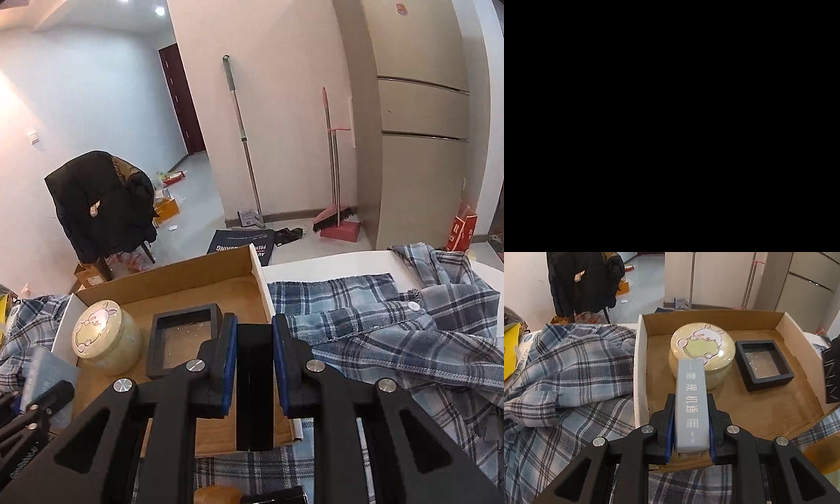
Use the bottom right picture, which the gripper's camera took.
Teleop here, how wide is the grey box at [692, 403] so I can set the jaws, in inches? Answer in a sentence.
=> From the image, the width of the grey box at [692, 403] is estimated at 0.7 inches.
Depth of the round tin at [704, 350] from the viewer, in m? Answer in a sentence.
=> The camera is separated from the round tin at [704, 350] by 0.159 metres.
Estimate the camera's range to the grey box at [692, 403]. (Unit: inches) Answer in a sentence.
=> In this image, the depth of the grey box at [692, 403] is roughly 3.5 inches.
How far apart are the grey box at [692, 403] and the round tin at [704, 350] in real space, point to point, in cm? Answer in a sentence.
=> The distance from the grey box at [692, 403] to the round tin at [704, 350] is 7.8 centimetres.
